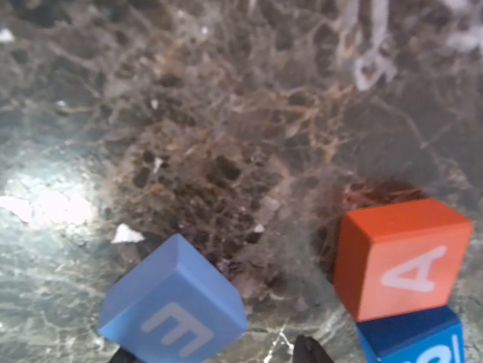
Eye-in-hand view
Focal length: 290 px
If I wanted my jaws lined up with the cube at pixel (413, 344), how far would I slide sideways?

I'd say 2.5 inches to the right.

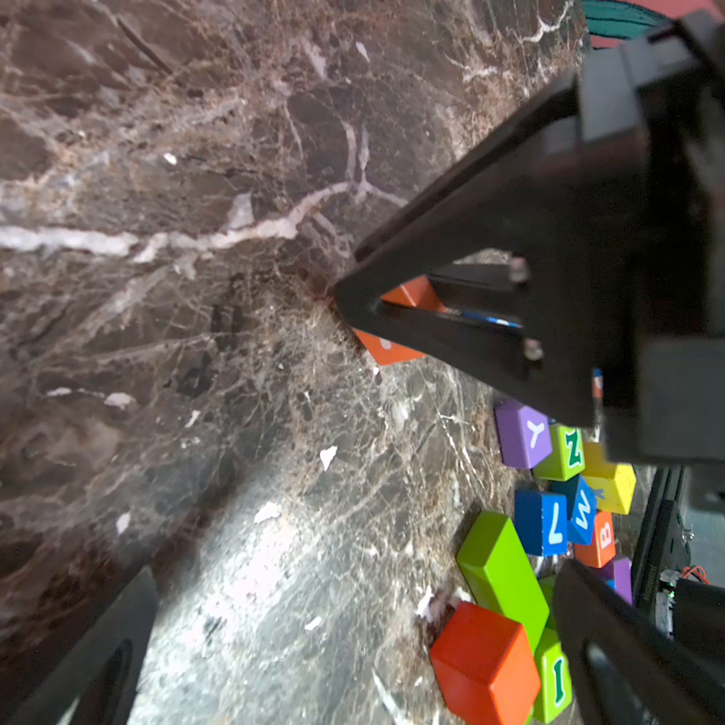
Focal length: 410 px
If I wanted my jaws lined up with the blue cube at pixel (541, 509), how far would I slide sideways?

I'd say 3.9 inches to the right.

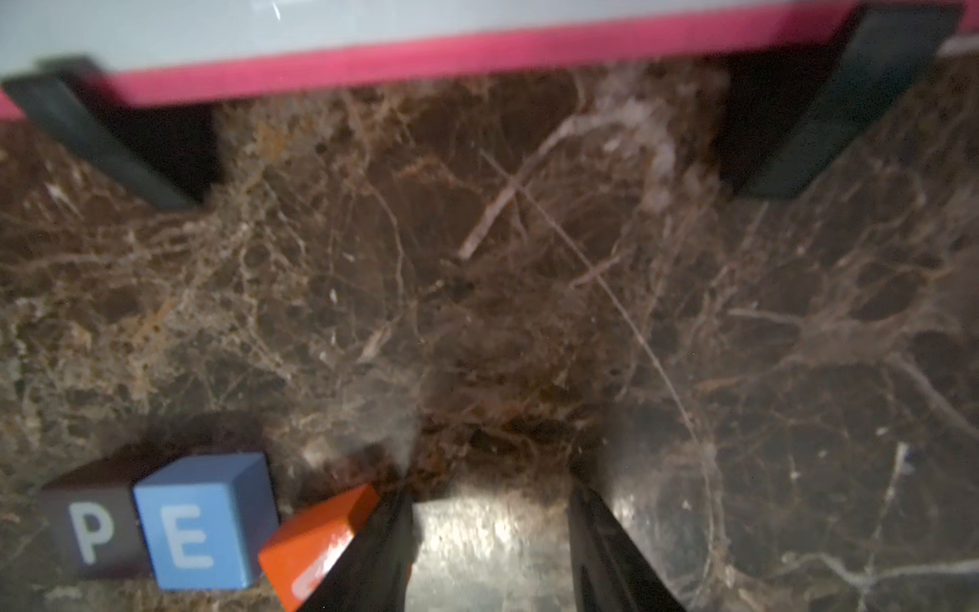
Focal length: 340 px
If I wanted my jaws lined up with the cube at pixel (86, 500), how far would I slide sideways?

I'd say 4.5 inches to the left.

